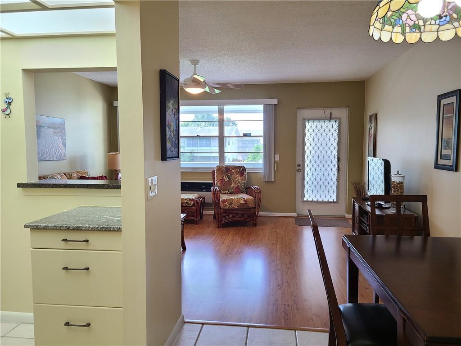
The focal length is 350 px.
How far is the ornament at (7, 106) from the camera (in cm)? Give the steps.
Opposite edges: (9, 94), (4, 117)
Actual size ≈ 16.9 cm
Size in the image = √((9 − 4)² + (117 − 94)²) = 24 px
Depth = focal length × actual size / size in the image = 350 × 16.9 / 24 = 246.5 cm
